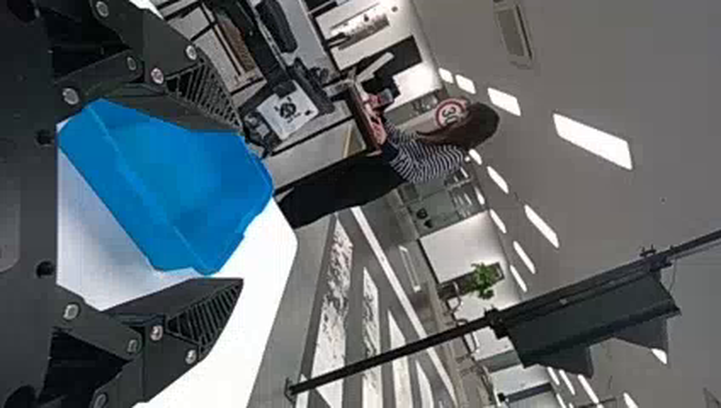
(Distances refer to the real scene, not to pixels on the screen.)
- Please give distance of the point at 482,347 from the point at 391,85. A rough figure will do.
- 637 centimeters
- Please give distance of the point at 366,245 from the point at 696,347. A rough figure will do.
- 354 centimeters
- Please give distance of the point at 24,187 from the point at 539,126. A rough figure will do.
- 502 centimeters
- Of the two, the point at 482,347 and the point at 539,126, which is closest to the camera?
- the point at 539,126
